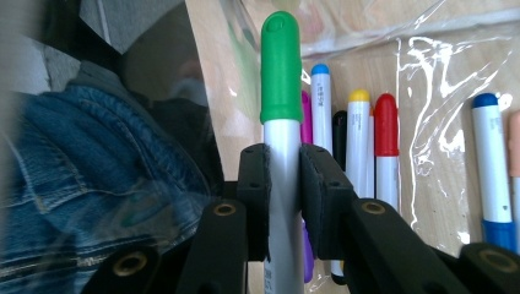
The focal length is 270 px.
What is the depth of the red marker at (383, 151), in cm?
18.8
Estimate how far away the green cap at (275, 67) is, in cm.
12.2
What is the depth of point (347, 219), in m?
0.074
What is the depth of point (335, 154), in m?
0.203
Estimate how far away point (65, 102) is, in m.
0.288
